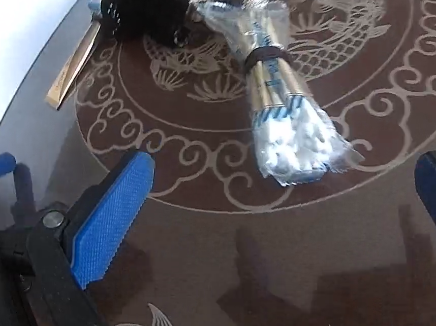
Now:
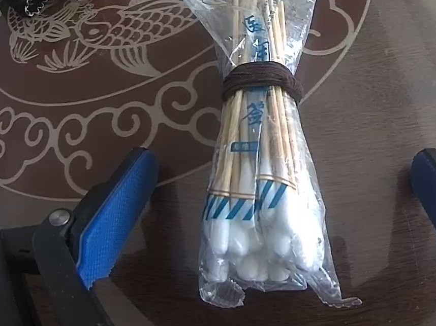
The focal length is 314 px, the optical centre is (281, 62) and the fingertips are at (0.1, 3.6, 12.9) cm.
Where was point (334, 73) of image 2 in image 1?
out of view
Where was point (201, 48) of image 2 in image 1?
[349, 89]
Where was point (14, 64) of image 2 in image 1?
[159, 90]
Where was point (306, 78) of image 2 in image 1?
[434, 117]
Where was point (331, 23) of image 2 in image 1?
out of view
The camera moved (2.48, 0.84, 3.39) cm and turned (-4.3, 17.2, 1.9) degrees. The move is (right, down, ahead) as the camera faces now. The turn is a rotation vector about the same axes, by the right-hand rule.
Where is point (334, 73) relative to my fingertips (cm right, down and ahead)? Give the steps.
Match in image 1: out of view, so can't triangulate
Estimated depth: about 14.3 cm
Right of the camera = (x - centre x) * depth / focal length = (334 - 281) * 14.3 / 314 = 2.4 cm
Down from the camera = (y - centre y) * depth / focal length = (73 - 62) * 14.3 / 314 = 0.5 cm
Offset = (right, down, depth) - fingertips = (2.4, 0.5, 14.3) - (0.1, 3.6, 12.9) = (2.3, -3.1, 1.4) cm
If I closed now, would that point be between the fingertips? no
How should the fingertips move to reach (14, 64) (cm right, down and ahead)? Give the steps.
Match in image 1: (159, 90)
Lens distortion: too large to triangulate
Estimated depth: about 15.1 cm
Right of the camera: about -17.6 cm
Down from the camera: about 0.1 cm
Offset = (right, down, depth) - fingertips = (-17.6, 0.1, 15.1) - (0.1, 3.6, 12.9) = (-17.7, -3.5, 2.2) cm
If I closed now, would that point be between the fingertips? no
